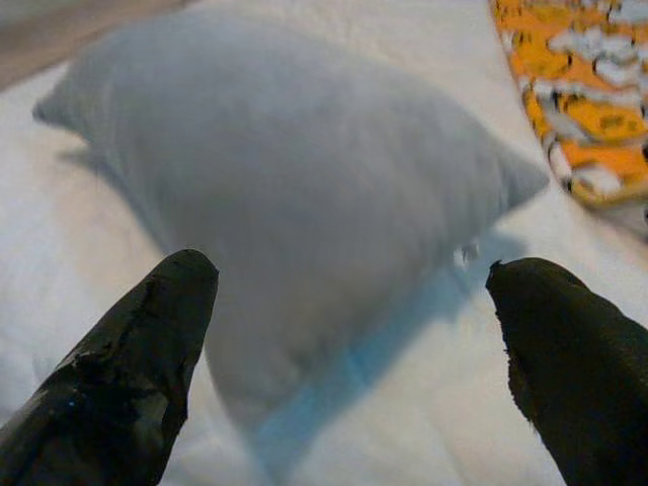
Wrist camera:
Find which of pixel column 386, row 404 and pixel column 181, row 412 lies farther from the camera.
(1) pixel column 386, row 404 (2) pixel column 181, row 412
1
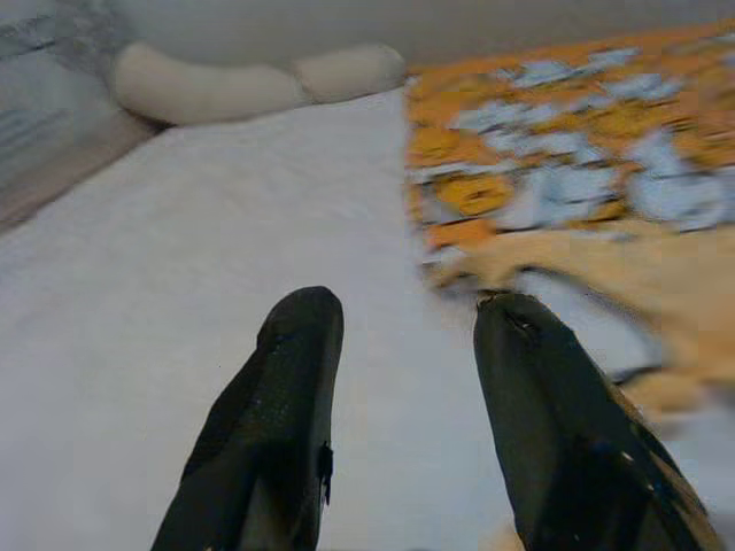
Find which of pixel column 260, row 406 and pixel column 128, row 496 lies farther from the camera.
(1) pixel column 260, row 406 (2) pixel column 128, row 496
2
